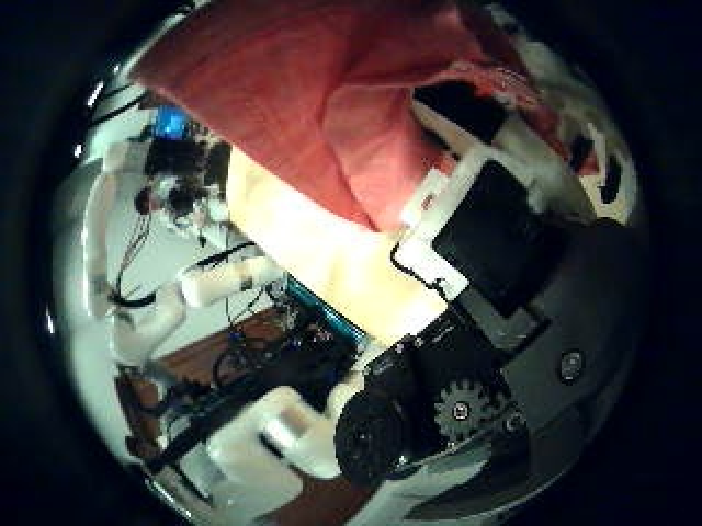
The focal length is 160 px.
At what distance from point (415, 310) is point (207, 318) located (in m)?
1.98

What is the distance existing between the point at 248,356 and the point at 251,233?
43.5cm

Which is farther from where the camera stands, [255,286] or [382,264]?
[255,286]

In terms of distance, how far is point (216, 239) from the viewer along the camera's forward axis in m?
1.37

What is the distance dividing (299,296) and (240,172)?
54.7cm

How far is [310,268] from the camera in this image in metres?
0.42

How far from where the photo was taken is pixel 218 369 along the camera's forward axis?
1.764 ft

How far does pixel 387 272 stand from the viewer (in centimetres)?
30.2

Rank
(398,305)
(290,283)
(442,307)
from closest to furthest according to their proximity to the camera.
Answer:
(442,307)
(398,305)
(290,283)

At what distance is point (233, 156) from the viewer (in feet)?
1.85

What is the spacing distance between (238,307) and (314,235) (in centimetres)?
183.0

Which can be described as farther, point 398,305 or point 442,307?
point 398,305

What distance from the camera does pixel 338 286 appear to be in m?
0.38

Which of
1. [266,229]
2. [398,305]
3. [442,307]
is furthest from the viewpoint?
[266,229]

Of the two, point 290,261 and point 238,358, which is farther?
point 290,261

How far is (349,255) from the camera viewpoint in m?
0.34

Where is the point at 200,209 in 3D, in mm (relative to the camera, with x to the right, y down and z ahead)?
(-1396, -477, 1225)

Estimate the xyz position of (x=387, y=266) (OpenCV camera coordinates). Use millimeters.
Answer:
(76, 14, 299)

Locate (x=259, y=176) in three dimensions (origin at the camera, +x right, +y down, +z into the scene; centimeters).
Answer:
(-27.8, -26.7, 46.5)

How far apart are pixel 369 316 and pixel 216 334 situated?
178.0 centimetres

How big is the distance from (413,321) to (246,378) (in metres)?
0.78

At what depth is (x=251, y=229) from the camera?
22.15 inches

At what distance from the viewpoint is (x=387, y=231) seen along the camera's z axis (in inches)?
11.08
